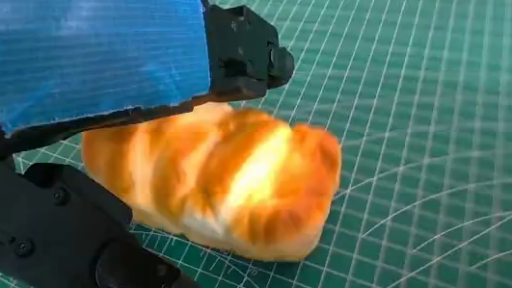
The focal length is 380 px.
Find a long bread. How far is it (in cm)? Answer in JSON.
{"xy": [217, 178], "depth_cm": 14.0}
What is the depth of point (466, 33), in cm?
21.7
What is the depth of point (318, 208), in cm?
13.5
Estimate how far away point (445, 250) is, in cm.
14.9
